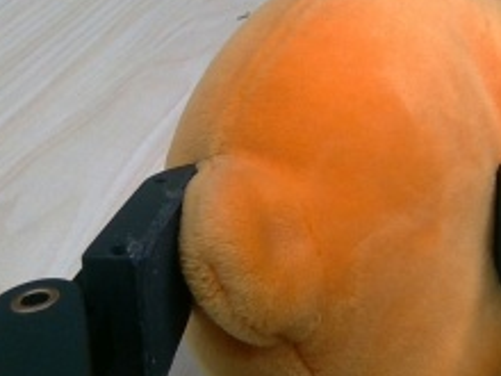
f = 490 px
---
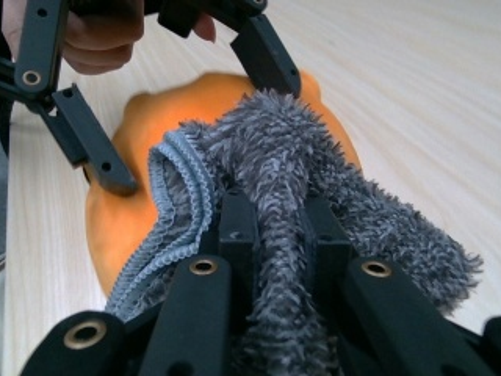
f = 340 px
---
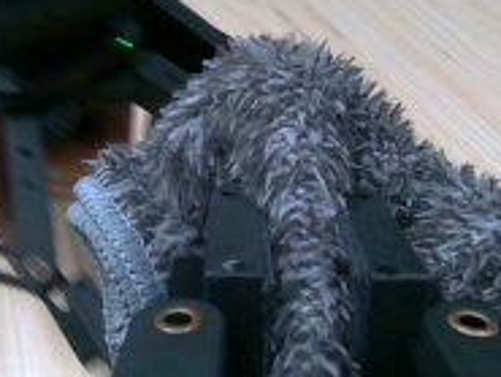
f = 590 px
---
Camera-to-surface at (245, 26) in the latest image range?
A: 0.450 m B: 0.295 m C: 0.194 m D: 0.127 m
A
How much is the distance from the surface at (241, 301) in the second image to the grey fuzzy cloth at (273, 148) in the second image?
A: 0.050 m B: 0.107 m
A
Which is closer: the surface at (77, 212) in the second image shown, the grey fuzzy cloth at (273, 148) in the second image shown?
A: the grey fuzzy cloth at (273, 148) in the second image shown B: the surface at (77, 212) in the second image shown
A
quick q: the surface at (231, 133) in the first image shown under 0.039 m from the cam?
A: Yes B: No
B
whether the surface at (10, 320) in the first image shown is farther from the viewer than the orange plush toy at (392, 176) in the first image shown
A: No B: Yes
A
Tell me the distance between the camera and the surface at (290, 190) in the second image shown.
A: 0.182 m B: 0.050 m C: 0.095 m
C
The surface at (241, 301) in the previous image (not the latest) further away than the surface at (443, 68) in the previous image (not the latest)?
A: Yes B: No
B
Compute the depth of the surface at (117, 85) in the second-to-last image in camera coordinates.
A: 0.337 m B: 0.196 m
A
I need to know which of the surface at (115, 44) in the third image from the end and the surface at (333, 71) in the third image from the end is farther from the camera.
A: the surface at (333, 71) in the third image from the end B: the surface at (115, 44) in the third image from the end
B
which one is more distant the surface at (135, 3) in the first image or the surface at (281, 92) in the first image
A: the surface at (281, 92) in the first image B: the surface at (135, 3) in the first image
B
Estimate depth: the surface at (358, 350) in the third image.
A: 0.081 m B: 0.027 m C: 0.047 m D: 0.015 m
A
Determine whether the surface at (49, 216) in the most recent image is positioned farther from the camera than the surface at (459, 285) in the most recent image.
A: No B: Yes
B
